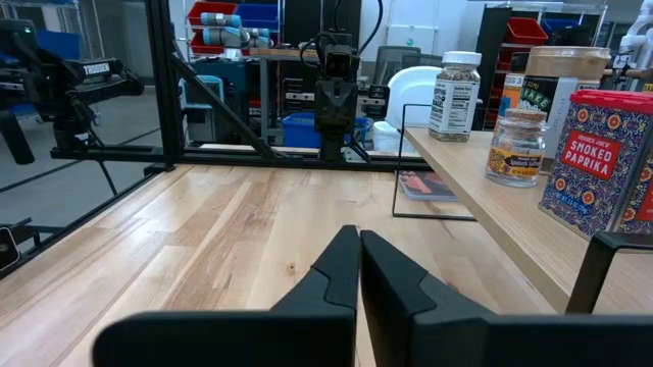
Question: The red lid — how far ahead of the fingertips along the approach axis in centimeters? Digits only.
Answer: 7.9

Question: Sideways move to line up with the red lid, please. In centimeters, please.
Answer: 14.5 to the right

